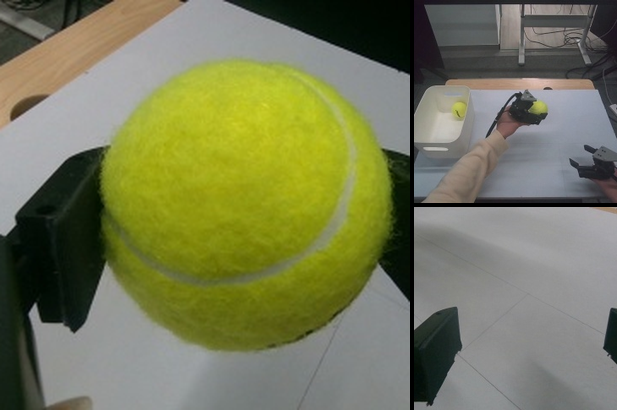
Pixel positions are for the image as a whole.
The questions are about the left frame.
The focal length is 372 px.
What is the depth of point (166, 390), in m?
0.20
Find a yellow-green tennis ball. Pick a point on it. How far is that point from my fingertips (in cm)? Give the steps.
Where the fingertips would meet: pixel (229, 188), depth: about 10.8 cm
Yellow-green tennis ball: pixel (245, 204), depth: about 7.4 cm
Ahead = object depth - fingertip depth = 7.4 - 10.8 = -3.4 cm
Right of the fingertips: about 0.2 cm
Down from the fingertips: about 0.4 cm
Straight-line distance = sqrt(ahead^2 + right^2 + down^2) = sqrt((-3.4)^2 + 0.2^2 + 0.4^2) = 3.4 cm
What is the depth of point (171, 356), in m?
0.21
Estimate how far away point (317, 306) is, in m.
0.08
